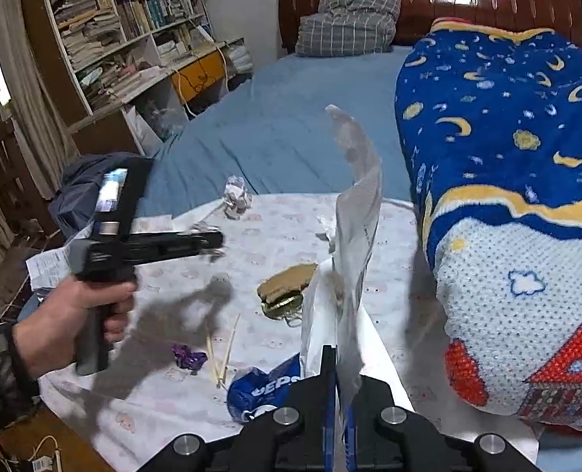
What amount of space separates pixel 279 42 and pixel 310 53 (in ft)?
2.267

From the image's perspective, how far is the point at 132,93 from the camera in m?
1.390

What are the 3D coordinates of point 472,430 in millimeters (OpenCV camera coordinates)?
(169, 185, 227)

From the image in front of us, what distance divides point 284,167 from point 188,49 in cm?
197.6

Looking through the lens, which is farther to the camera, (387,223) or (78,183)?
(78,183)

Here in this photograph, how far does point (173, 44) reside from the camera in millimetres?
1934

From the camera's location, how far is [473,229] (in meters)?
0.236

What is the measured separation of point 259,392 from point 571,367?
11.84 inches

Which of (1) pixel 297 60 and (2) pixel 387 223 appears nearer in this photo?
(2) pixel 387 223

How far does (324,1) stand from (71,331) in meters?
2.195

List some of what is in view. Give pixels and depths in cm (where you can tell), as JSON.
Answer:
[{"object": "bookshelf", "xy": [104, 26]}, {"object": "rolled blue star-and-moon blanket", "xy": [570, 212], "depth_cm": 27.0}, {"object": "blue bedsheet", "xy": [275, 139], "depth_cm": 91.5}, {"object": "clear plastic bag", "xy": [355, 212]}, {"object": "blue Pepsi wrapper", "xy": [265, 386], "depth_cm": 32.0}, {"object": "power strip", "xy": [47, 461]}]

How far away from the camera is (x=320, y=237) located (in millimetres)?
563

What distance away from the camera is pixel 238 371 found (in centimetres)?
39.8

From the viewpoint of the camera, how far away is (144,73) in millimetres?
1509

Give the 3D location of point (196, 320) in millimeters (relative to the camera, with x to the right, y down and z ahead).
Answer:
(-155, 130, 487)

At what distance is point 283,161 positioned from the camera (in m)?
0.807

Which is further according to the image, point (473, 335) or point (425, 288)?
point (425, 288)

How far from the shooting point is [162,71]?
157.1 cm
